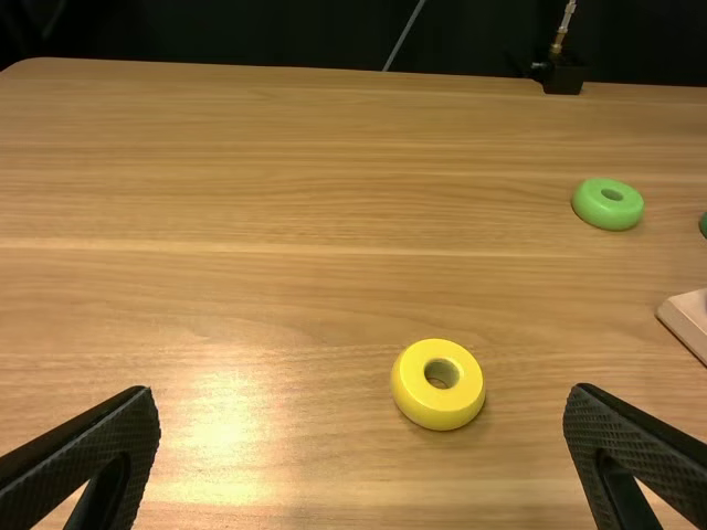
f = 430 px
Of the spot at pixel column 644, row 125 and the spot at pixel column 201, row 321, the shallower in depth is the spot at pixel column 201, row 321.
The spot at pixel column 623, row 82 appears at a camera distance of 634mm.
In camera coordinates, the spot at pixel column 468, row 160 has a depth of 412mm.
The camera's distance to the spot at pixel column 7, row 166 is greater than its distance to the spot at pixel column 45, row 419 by 158mm.
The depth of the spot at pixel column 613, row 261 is 318mm.
